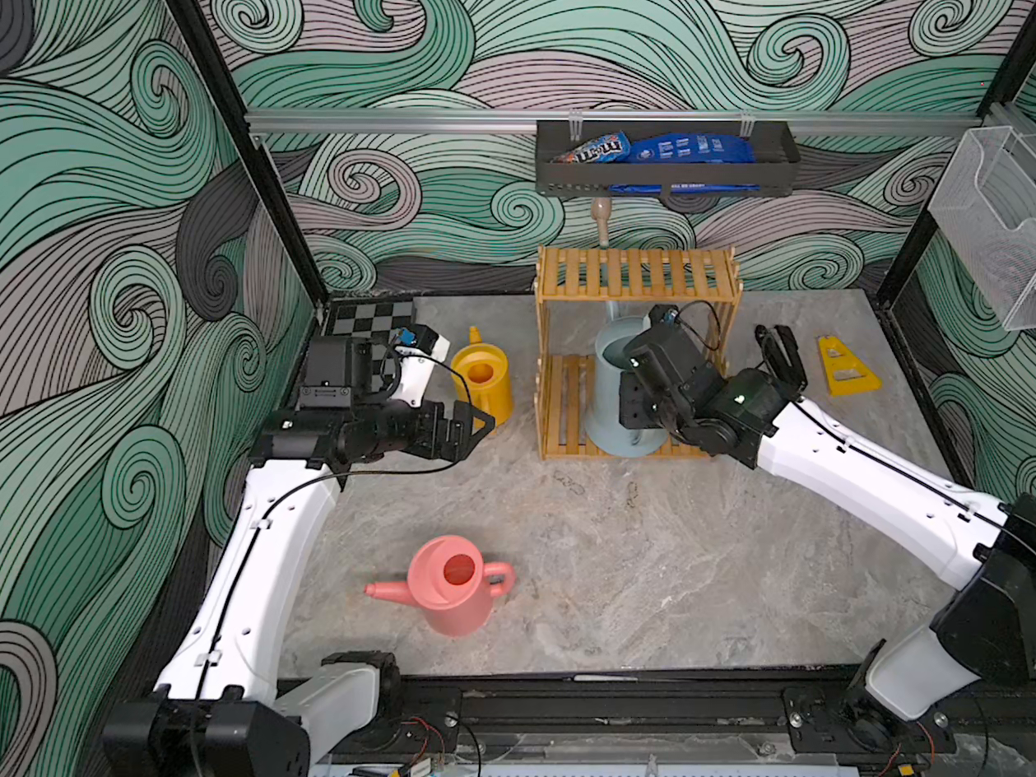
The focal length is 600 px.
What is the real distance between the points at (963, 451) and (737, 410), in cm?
74.0
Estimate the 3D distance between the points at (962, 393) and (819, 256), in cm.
36.0
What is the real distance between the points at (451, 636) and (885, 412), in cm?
80.2
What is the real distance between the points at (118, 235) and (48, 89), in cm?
16.9
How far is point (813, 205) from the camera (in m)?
1.11
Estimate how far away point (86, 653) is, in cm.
68.3
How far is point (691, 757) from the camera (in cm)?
72.4
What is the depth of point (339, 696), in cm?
56.4
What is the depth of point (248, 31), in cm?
87.8
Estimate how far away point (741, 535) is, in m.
0.91
